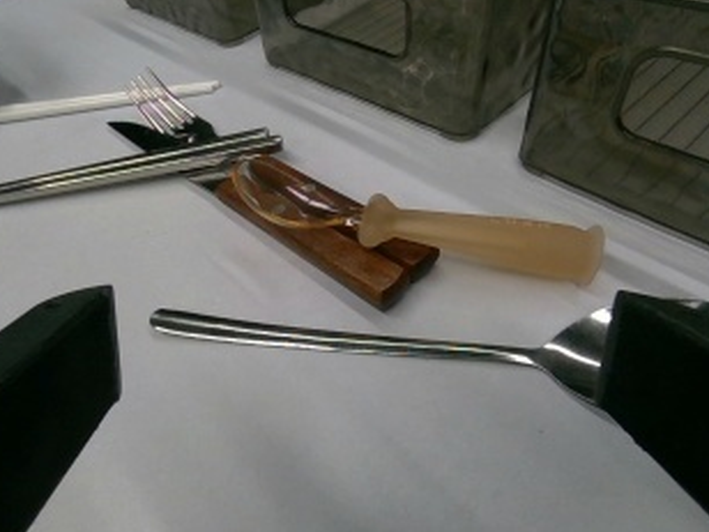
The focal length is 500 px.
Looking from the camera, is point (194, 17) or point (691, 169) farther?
point (194, 17)

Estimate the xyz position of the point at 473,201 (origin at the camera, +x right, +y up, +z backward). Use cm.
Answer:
(4.8, 2.6, -20.9)

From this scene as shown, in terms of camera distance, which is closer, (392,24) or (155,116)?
(392,24)

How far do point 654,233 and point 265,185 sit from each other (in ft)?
0.486

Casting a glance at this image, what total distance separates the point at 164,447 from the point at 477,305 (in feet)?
0.367

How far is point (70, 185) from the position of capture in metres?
0.230

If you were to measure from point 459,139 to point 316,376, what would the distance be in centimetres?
13.4

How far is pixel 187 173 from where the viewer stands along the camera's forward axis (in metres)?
0.234

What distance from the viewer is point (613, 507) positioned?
5.19 inches

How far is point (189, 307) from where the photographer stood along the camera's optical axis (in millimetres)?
182

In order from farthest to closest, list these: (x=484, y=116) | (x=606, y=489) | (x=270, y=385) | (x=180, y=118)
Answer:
(x=180, y=118) > (x=484, y=116) > (x=270, y=385) > (x=606, y=489)

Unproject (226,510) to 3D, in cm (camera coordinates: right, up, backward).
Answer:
(-3.5, -6.7, -13.5)

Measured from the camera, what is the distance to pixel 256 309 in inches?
7.07

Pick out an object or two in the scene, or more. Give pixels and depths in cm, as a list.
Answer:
- translucent-handled spoon (475, 238): 17.3 cm

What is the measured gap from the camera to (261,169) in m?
0.214

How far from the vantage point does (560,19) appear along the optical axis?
175 mm

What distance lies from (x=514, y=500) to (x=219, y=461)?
0.267 feet

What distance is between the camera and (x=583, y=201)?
205 mm
